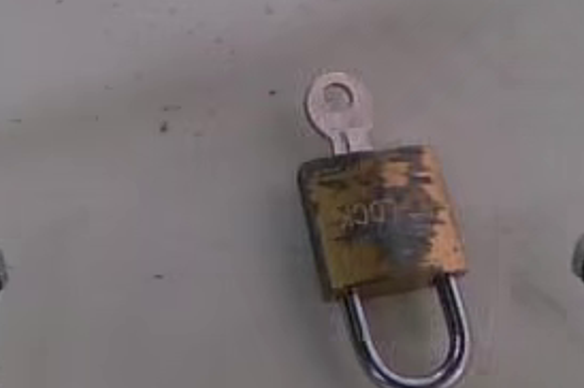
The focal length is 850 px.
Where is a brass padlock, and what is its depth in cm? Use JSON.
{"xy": [380, 207], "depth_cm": 13.8}
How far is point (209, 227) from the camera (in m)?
0.14
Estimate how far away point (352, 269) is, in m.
0.14
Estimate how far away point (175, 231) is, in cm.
14.0
